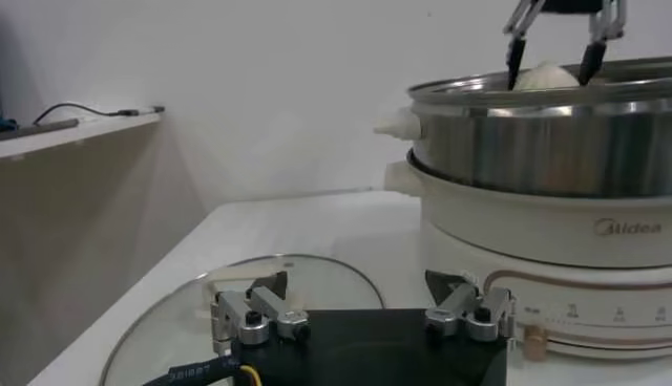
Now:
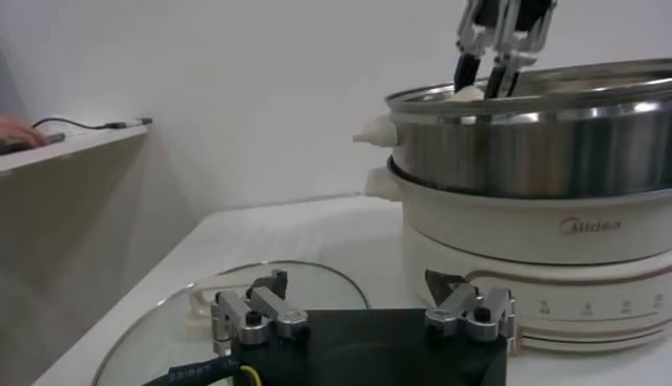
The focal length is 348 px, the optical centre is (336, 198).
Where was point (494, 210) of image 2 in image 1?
[523, 208]
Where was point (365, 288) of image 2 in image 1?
[380, 285]
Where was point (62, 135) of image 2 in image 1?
[75, 121]
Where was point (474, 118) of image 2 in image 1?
[501, 110]
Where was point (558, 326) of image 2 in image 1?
[585, 331]
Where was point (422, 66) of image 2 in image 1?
[441, 60]
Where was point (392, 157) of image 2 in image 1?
[412, 151]
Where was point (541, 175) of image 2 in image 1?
[577, 172]
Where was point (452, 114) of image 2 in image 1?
[478, 106]
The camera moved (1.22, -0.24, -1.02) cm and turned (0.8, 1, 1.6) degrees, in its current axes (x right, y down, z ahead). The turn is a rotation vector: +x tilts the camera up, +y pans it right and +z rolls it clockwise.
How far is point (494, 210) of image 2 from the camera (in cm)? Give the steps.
Same point in image 1: (523, 208)
Lens distortion: small
Corrected for the turn = (523, 208) rotated by (-0.8, -1, -1.6) degrees = (516, 208)
Disparity in x = 516 - 494 = 22 px
Pixels from centre = 516 - 336 = 180 px
Depth = (focal length * move right - pixels from centre * move ahead) / disparity = (348 * 1.22 - 180 * (-1.02)) / 22 = (424.56 - (-183.6)) / 22 = 608.16 / 22 = 27.6 cm
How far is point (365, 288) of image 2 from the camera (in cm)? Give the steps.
Same point in image 1: (380, 285)
Lens distortion: small
Corrected for the turn = (380, 285) rotated by (-0.8, -1, -1.6) degrees = (376, 289)
Disparity in x = 376 - 365 = 11 px
Pixels from centre = 376 - 336 = 40 px
Depth = (focal length * move right - pixels from centre * move ahead) / disparity = (348 * 1.22 - 40 * (-1.02)) / 11 = (424.56 - (-40.8)) / 11 = 465.36 / 11 = 42.3 cm
